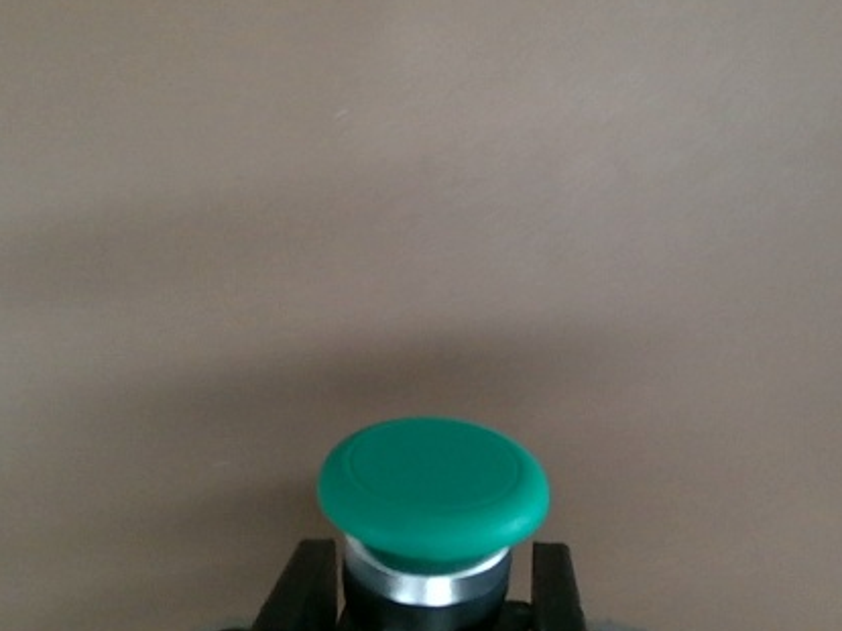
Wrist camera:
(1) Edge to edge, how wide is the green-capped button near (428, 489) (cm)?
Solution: 3.8 cm
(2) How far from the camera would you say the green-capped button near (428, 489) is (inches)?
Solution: 5.1 in
